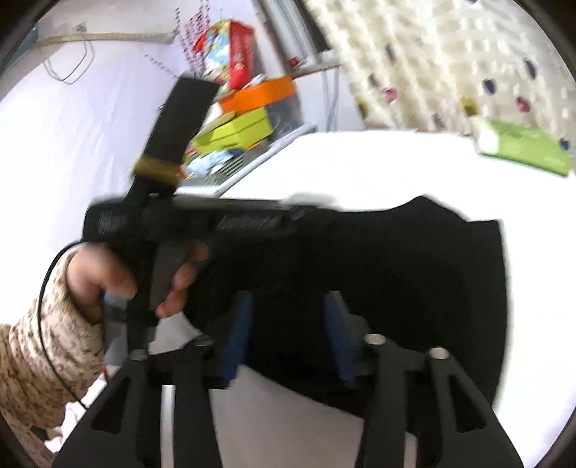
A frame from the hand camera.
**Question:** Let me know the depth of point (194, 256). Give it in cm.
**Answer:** 14 cm

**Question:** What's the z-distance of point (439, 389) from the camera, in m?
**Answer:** 0.05 m

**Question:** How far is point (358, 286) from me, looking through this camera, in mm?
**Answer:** 181 mm

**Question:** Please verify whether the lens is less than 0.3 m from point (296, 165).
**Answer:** No

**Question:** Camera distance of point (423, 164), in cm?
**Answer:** 30 cm

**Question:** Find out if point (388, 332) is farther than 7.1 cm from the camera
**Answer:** Yes

